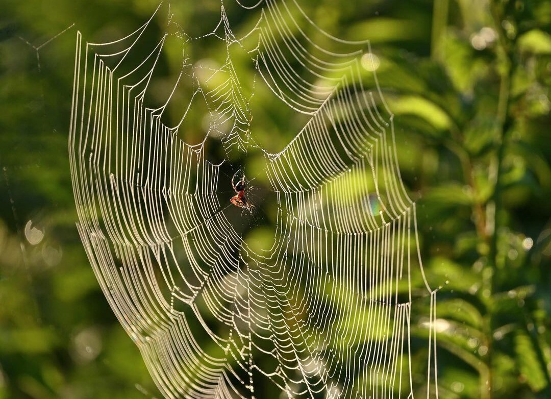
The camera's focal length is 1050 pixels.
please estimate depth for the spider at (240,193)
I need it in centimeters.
53 centimeters

